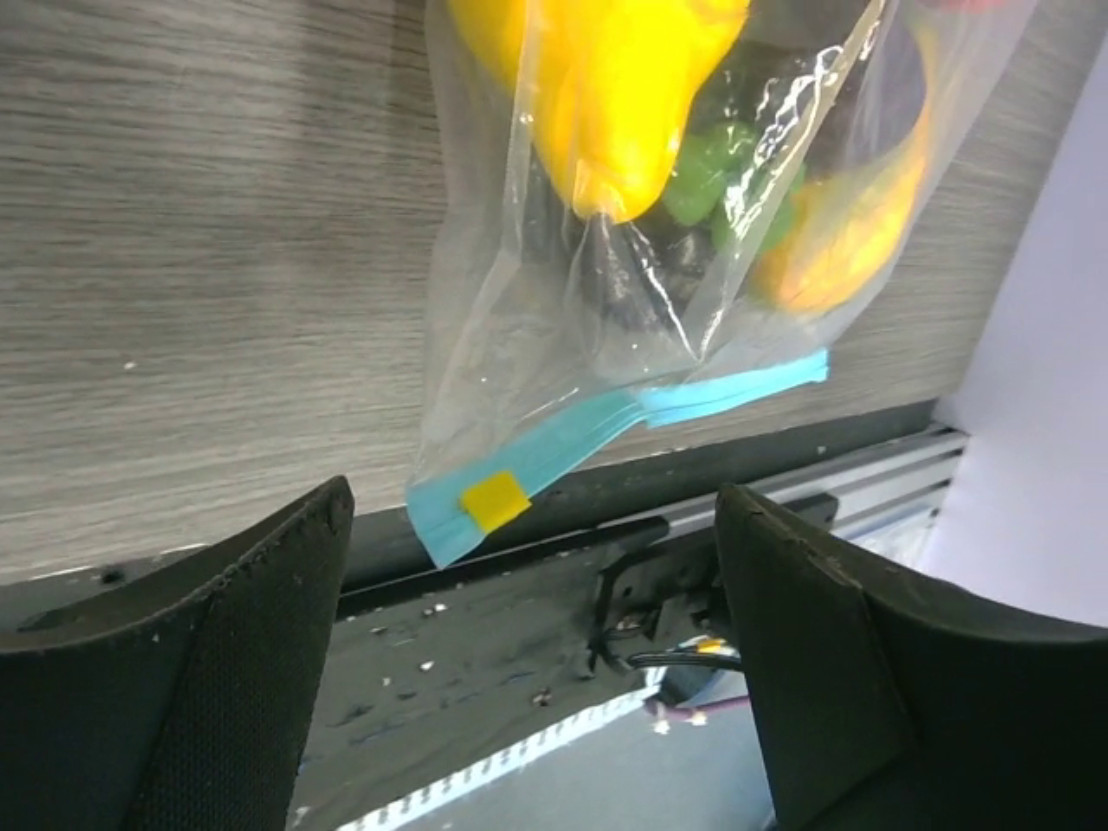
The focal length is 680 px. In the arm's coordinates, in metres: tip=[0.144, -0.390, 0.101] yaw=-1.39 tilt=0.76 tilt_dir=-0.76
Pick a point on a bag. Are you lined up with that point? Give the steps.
Bag: at (689, 182)
Where the gripper would land if lowered vertically: (534, 498)
Error right in the image ≈ 0.062 m
Error up in the image ≈ 0.060 m
Image right, in the arm's axes = (cos(yaw), sin(yaw)) = (cos(-1.39), sin(-1.39)) = (0.180, -0.984)
Image up, in the arm's axes = (-sin(yaw), cos(yaw)) = (0.984, 0.180)
Move = error right × image right + error up × image up = 0.062 × (0.180, -0.984) + 0.060 × (0.984, 0.180) = (0.070, -0.050) m
Target = tip + move = (0.144, -0.390) + (0.070, -0.050) = (0.214, -0.440) m
Distance to move = √(0.070² + (-0.050)²) = 0.086 m
Lined up (within 0.02 m)? 0.086 ≥ 0.02, so no
